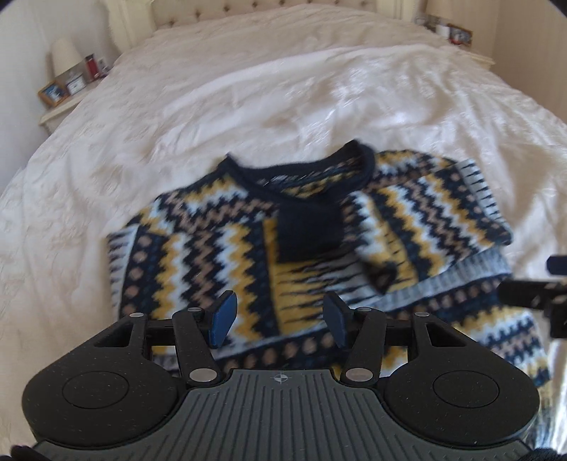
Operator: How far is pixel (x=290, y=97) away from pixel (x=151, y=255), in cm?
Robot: around 39.5 centimeters
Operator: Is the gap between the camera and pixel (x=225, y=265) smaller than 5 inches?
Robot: no
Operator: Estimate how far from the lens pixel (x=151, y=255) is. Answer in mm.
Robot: around 248 millimeters
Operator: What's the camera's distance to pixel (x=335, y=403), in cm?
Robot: around 5.1 centimeters
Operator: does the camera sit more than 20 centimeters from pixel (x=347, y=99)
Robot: yes
